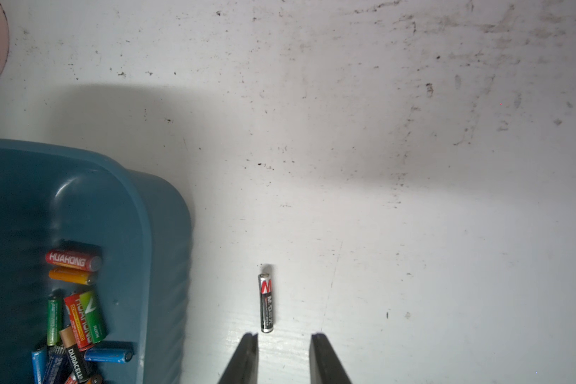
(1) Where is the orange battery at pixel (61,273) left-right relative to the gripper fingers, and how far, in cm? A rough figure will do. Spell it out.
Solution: twenty centimetres to the left
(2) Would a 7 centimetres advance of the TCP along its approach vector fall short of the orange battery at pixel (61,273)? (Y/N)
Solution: Y
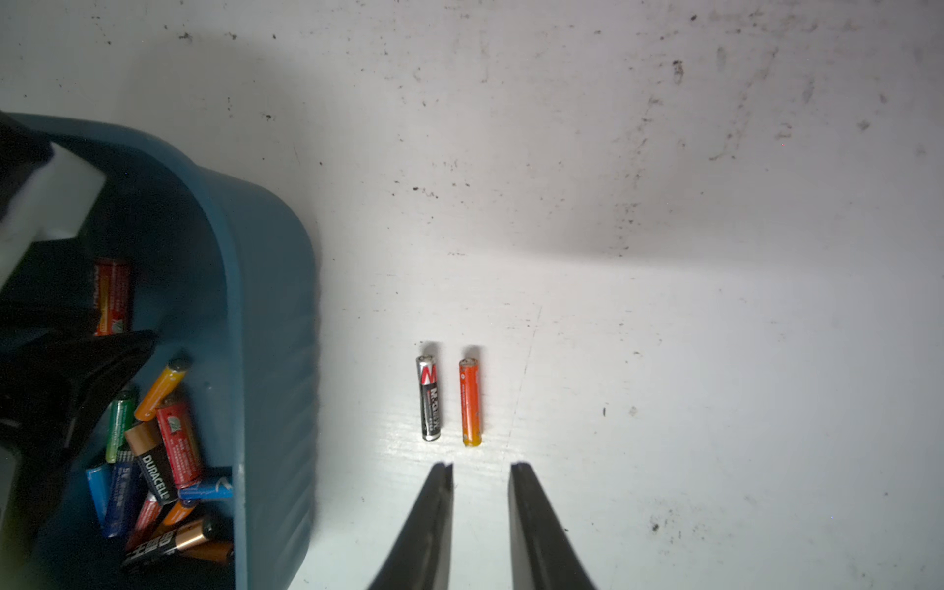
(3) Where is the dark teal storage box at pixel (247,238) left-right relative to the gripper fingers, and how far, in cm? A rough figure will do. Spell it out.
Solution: nine centimetres to the left
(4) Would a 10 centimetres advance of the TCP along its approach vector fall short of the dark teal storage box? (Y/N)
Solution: N
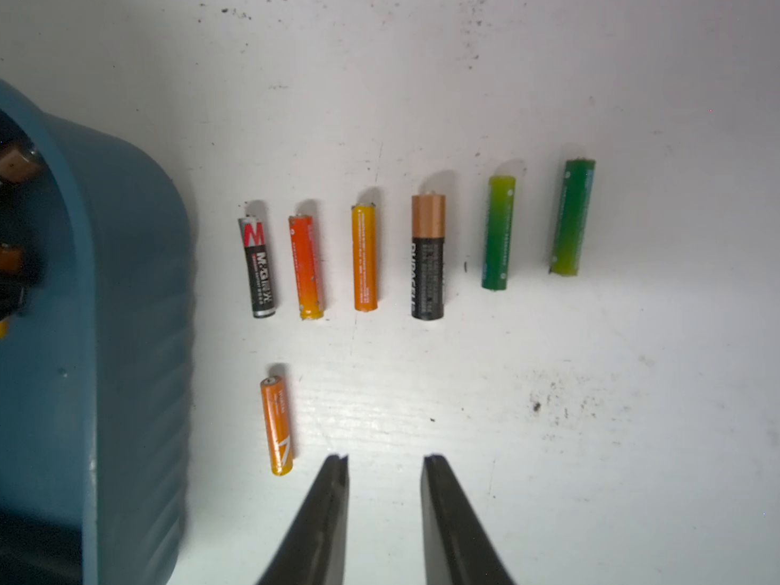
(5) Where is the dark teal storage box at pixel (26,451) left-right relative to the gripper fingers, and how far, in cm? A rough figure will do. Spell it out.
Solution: nineteen centimetres to the left
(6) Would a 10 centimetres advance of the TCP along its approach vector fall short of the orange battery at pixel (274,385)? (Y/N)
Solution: N
